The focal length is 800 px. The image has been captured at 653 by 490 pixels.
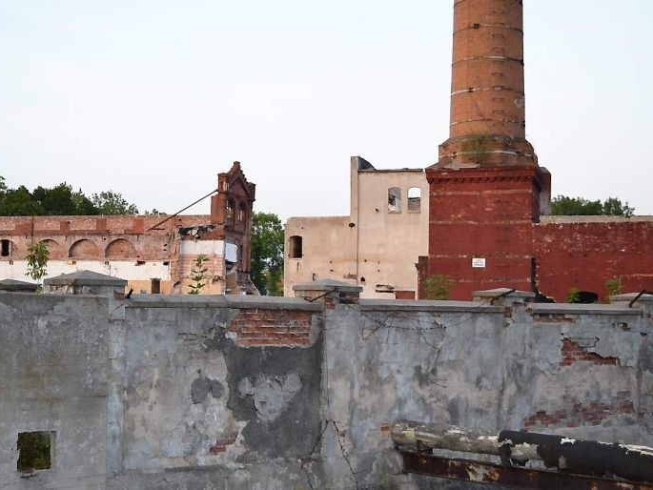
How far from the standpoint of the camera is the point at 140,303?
777 cm

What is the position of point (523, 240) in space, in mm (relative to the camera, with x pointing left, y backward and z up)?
(-5802, -23543, 126)

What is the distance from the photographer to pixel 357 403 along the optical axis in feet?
29.9

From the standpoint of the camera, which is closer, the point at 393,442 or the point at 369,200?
the point at 393,442

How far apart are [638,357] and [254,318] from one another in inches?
241

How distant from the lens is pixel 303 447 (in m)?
8.75

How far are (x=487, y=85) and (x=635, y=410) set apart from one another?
47.6ft

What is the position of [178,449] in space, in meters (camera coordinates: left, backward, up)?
(1.47, -7.95, -2.03)

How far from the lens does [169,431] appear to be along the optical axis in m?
7.91

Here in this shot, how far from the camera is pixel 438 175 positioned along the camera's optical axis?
24.0 metres

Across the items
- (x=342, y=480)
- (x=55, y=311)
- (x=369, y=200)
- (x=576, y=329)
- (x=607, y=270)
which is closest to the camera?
(x=55, y=311)

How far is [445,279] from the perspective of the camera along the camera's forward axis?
24.0 m

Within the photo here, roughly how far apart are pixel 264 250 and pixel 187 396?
59220mm

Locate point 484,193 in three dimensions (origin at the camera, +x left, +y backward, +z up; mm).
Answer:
(-4674, -23653, 1506)

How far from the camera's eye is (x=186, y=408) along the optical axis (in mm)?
8016

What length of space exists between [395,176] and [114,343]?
31.5 m

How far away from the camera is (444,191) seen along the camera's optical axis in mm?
24092

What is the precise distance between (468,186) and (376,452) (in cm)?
1564

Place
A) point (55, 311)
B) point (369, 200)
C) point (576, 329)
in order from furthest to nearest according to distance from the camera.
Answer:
1. point (369, 200)
2. point (576, 329)
3. point (55, 311)

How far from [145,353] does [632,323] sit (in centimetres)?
722

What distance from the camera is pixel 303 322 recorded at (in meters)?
8.85

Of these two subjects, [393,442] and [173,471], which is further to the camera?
[393,442]

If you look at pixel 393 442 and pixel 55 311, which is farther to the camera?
pixel 393 442
